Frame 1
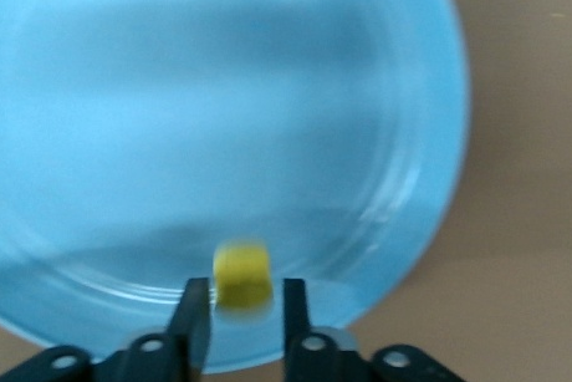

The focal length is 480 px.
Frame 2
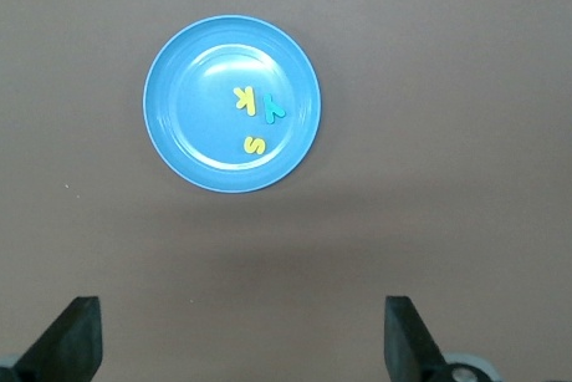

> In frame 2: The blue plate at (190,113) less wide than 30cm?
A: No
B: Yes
B
